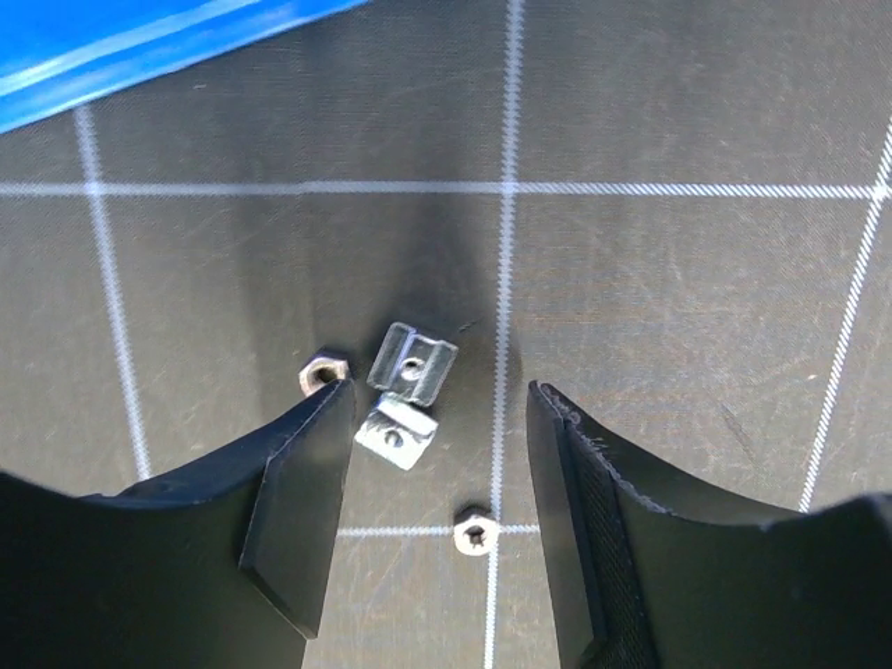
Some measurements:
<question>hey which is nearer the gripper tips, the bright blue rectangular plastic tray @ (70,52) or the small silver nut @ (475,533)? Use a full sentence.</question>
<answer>When the bright blue rectangular plastic tray and the small silver nut @ (475,533) are compared by distance to the fingertips, the closer is the small silver nut.</answer>
